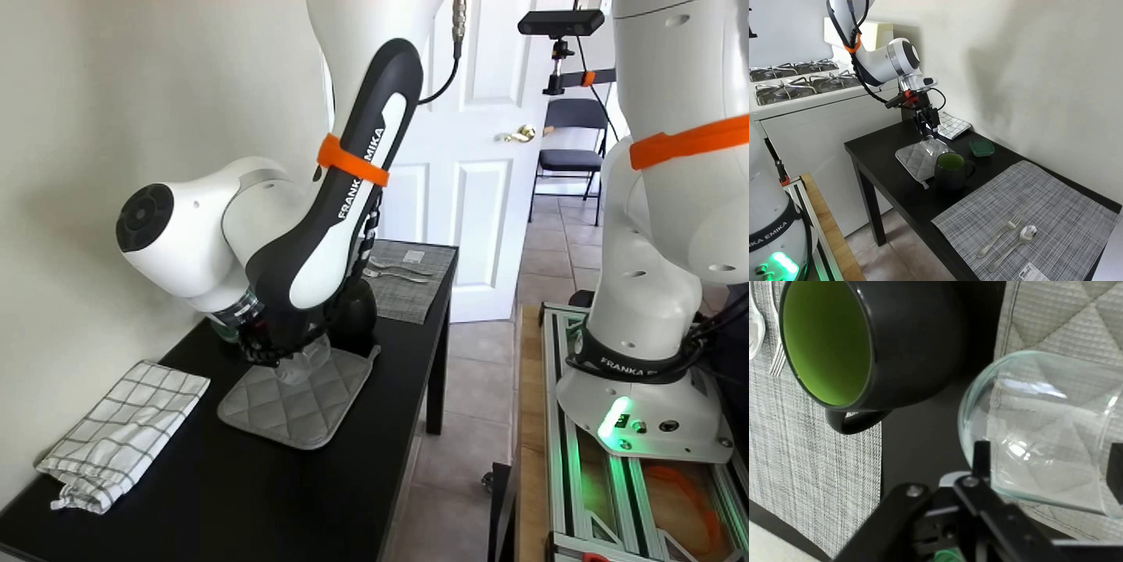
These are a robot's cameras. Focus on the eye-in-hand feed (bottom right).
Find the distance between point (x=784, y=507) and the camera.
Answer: Around 56.0 cm.
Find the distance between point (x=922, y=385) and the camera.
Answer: Around 23.9 cm.
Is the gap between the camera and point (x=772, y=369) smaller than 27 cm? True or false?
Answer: False.
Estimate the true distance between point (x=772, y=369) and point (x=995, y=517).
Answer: Around 41.5 cm.
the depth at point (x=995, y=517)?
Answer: Around 9.7 cm.
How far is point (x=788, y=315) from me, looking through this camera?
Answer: Around 24.3 cm.
